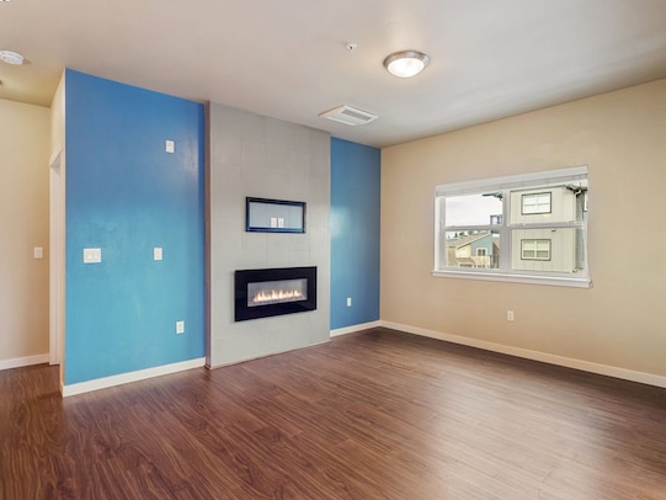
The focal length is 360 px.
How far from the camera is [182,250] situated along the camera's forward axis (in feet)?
12.7

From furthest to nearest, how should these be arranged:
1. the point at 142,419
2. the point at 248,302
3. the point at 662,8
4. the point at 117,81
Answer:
the point at 248,302, the point at 117,81, the point at 142,419, the point at 662,8

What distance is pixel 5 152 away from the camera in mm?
3850

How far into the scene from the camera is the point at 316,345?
4.73 m

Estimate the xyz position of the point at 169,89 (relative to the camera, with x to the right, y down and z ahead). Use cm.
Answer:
(-160, -158, 358)

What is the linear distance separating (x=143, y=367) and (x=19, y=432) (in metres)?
1.05

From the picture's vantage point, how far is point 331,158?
203 inches

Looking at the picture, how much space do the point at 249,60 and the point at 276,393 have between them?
2.86m

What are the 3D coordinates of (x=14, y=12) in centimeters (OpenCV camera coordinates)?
(-204, -152, 239)

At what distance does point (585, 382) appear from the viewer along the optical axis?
11.0ft

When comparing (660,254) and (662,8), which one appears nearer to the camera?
(662,8)

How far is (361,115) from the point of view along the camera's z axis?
13.5 feet

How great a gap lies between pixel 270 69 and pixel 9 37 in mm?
1837

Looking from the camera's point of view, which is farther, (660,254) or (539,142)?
(539,142)

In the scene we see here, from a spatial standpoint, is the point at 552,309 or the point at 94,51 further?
the point at 552,309

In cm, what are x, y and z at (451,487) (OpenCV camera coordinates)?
(65, 130, 194)

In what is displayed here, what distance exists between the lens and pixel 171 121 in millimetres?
3777

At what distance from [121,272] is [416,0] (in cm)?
333

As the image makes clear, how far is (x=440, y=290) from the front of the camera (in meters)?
4.98

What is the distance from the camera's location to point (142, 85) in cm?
350

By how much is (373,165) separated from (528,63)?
2.97 metres

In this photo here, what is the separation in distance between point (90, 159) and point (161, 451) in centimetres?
255

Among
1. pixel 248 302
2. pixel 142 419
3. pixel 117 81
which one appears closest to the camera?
pixel 142 419
